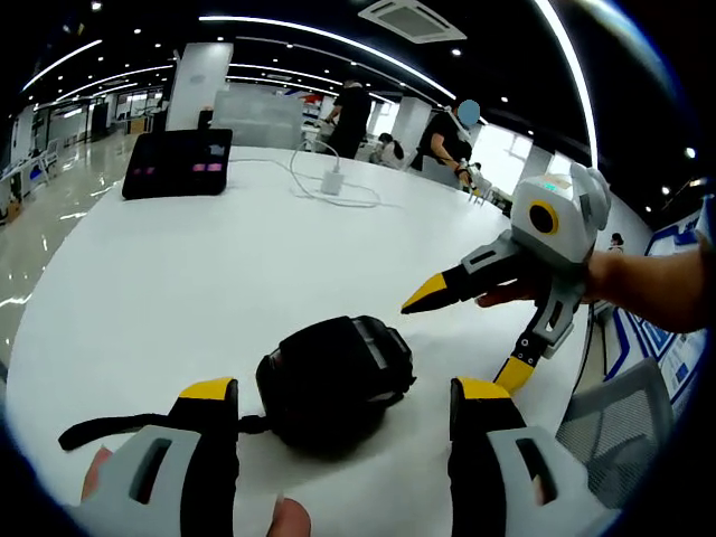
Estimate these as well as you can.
Relative to the camera, the spot at [403, 236] sits at a depth of 0.46 m.
Out of the spot at [298, 216] and the tape measure at [336, 380], closest to the camera is the tape measure at [336, 380].
Relative to the camera, the spot at [337, 454] sits at a depth of 0.13 m.
